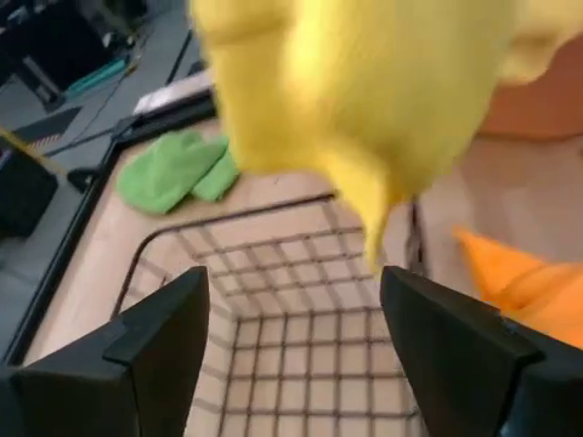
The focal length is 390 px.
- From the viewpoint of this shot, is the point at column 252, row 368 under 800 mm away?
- Yes.
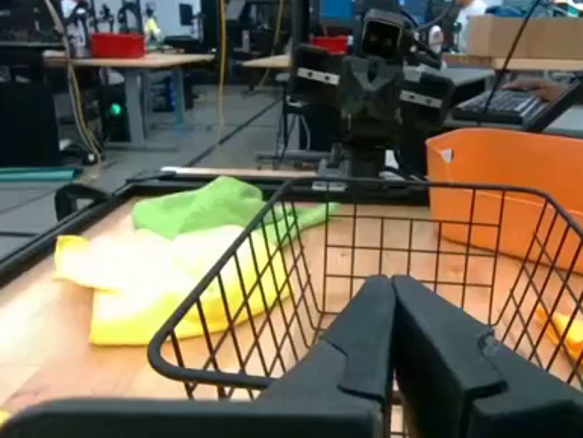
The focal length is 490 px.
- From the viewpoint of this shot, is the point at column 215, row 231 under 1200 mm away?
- Yes.
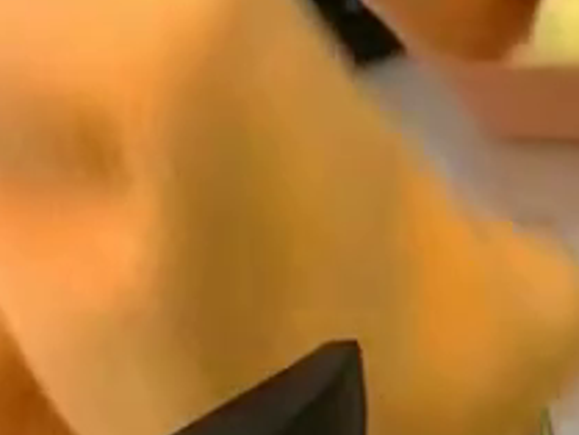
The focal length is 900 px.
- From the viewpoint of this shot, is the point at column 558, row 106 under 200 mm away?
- No.
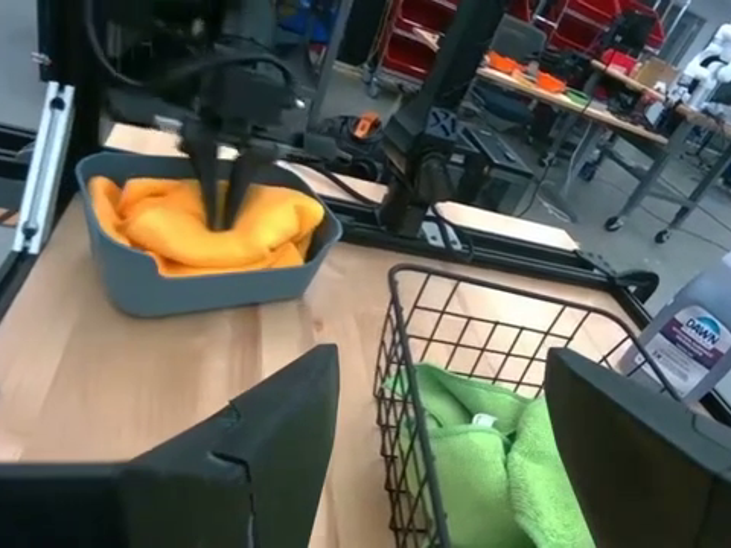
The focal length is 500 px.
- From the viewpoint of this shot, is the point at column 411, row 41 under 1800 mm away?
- No.
